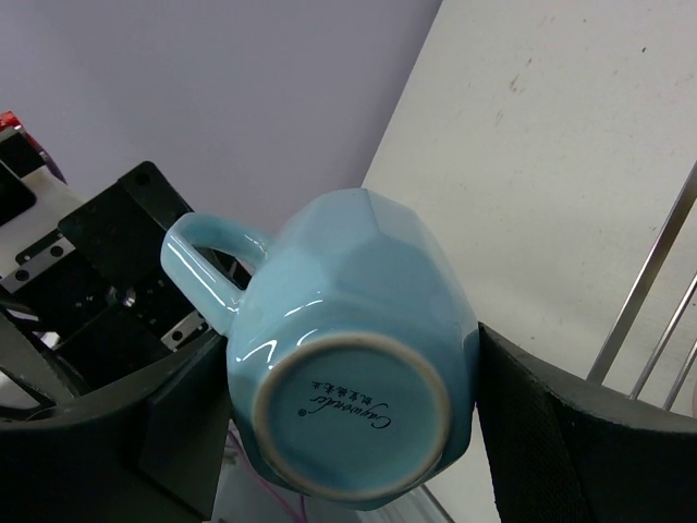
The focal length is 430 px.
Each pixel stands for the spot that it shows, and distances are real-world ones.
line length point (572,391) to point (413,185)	0.596 m.
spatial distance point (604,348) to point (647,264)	0.050 m.
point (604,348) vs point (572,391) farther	Point (604,348).
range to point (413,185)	0.658 m.
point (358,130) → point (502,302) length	0.515 m.
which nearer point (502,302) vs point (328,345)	Point (328,345).
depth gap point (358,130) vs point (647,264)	0.606 m.
